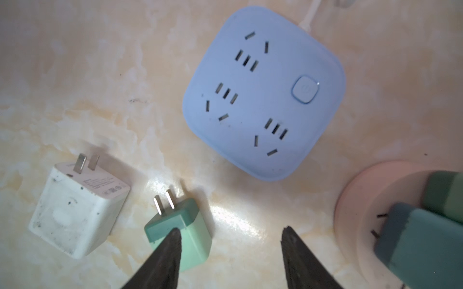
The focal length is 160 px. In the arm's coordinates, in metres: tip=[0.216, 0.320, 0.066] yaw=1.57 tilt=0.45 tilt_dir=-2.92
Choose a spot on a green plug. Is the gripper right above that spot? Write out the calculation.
Green plug: at (195, 243)
Where the gripper would land: (234, 201)
Error right in the image ≈ -0.030 m
Error up in the image ≈ -0.023 m
Image right, in the arm's axes = (cos(yaw), sin(yaw)) = (cos(1.57), sin(1.57)) = (0.001, 1.000)
Image up, in the arm's axes = (-sin(yaw), cos(yaw)) = (-1.000, 0.001)
Move = error right * image right + error up * image up = -0.030 * (0.001, 1.000) + (-0.023) * (-1.000, 0.001) = (0.023, -0.030) m
New position = tip + move = (0.216, 0.320) + (0.023, -0.030) = (0.239, 0.290) m
Distance to move = sqrt(0.023^2 + (-0.030)^2) = 0.038 m
Lined up (within 0.02 m)? 0.038 >= 0.02, so no
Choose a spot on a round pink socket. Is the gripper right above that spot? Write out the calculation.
Round pink socket: at (355, 213)
Where the gripper would land: (234, 201)
Error right in the image ≈ 0.092 m
Error up in the image ≈ 0.001 m
Image right, in the arm's axes = (cos(yaw), sin(yaw)) = (cos(1.57), sin(1.57)) = (0.001, 1.000)
Image up, in the arm's axes = (-sin(yaw), cos(yaw)) = (-1.000, 0.001)
Move = error right * image right + error up * image up = 0.092 * (0.001, 1.000) + 0.001 * (-1.000, 0.001) = (-0.001, 0.092) m
New position = tip + move = (0.216, 0.320) + (-0.001, 0.092) = (0.215, 0.412) m
Distance to move = sqrt((-0.001)^2 + 0.092^2) = 0.092 m
Lined up (within 0.02 m)? 0.092 >= 0.02, so no
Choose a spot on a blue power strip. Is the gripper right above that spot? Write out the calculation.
Blue power strip: at (263, 95)
Where the gripper would land: (234, 201)
Error right in the image ≈ 0.022 m
Error up in the image ≈ 0.082 m
Image right, in the arm's axes = (cos(yaw), sin(yaw)) = (cos(1.57), sin(1.57)) = (0.001, 1.000)
Image up, in the arm's axes = (-sin(yaw), cos(yaw)) = (-1.000, 0.001)
Move = error right * image right + error up * image up = 0.022 * (0.001, 1.000) + 0.082 * (-1.000, 0.001) = (-0.082, 0.022) m
New position = tip + move = (0.216, 0.320) + (-0.082, 0.022) = (0.134, 0.342) m
Distance to move = sqrt((-0.082)^2 + 0.022^2) = 0.085 m
Lined up (within 0.02 m)? 0.085 >= 0.02, so no
